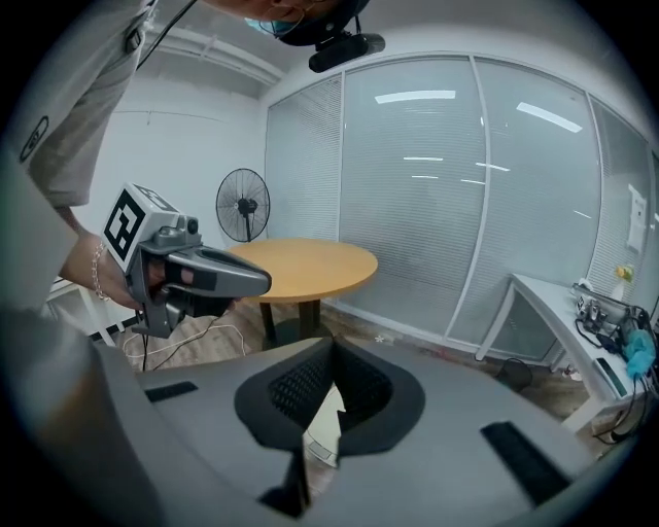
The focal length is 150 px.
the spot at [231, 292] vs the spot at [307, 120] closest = the spot at [231, 292]
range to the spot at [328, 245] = 3.7ft
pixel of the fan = [244, 206]
